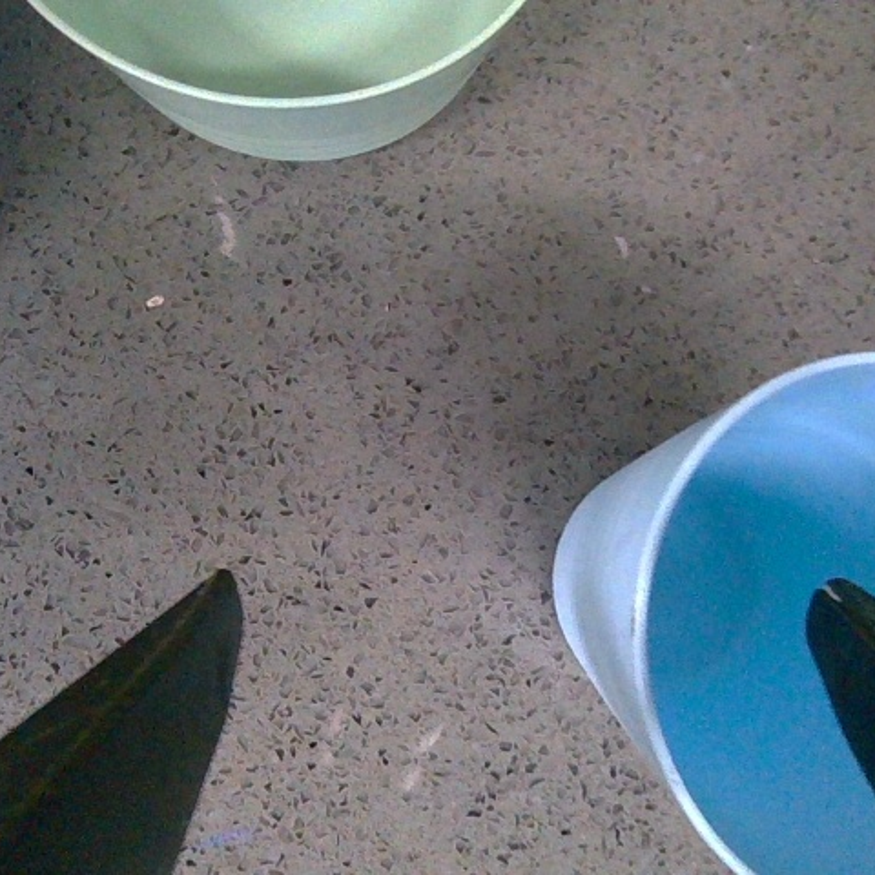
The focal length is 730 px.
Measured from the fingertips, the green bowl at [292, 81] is 0.150 m away.
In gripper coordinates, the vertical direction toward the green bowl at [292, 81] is up.
